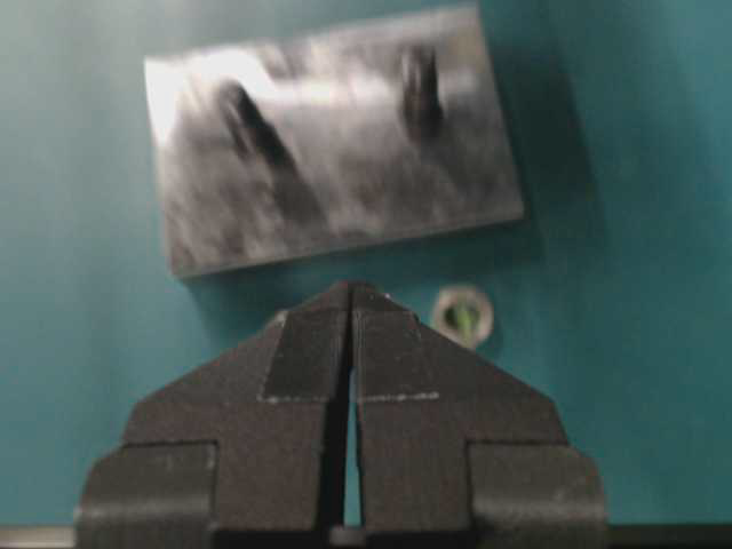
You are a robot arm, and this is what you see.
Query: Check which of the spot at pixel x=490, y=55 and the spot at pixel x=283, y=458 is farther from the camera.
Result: spot at pixel x=490, y=55
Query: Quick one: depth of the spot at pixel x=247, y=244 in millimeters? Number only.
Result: 301
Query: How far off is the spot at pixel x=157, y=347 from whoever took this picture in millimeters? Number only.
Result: 320
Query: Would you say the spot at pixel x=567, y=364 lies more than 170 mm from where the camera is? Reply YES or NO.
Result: YES
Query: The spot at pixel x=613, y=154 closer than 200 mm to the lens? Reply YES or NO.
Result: NO
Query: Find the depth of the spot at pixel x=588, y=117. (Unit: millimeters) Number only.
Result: 329
